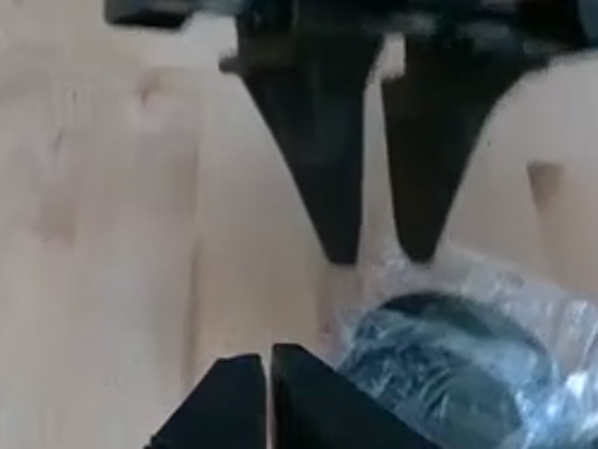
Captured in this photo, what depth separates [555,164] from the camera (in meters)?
0.349

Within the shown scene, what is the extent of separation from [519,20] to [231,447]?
238mm

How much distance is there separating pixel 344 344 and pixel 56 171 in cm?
13.4

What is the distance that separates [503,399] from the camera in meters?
0.255

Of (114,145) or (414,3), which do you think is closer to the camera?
(414,3)

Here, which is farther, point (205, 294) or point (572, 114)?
point (572, 114)

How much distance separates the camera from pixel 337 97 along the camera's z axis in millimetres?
242

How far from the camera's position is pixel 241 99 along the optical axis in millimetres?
347

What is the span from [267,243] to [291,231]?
0.011m

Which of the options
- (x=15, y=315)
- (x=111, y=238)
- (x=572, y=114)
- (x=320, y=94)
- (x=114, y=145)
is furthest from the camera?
(x=572, y=114)

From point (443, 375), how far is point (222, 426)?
0.189 m

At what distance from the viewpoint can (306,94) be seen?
0.248 meters

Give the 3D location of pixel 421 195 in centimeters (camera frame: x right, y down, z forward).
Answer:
(4.0, -1.0, 27.5)

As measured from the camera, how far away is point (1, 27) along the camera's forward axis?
0.354 m

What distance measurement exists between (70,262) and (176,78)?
0.357 ft

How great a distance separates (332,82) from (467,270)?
0.346 ft

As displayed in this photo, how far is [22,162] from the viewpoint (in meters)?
0.308

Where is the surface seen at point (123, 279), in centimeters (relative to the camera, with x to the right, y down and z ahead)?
(-6.5, 2.0, 28.2)

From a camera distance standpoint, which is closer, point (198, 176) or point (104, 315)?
point (104, 315)

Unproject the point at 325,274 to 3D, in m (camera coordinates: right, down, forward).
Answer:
(0.009, 0.019, 0.298)

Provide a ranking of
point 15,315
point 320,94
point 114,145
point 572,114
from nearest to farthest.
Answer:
1. point 320,94
2. point 15,315
3. point 114,145
4. point 572,114

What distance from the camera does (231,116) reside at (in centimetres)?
34.0

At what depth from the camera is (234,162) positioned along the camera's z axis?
32.4 centimetres
